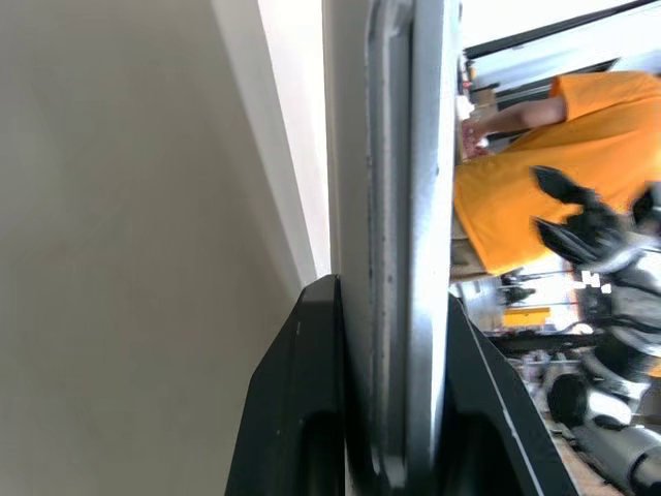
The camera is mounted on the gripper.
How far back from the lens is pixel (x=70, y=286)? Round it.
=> about 11cm
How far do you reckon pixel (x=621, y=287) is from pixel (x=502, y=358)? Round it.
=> about 48cm
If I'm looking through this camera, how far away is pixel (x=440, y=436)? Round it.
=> about 6cm
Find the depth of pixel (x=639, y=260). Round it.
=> about 44cm
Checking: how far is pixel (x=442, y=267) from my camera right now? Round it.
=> about 6cm
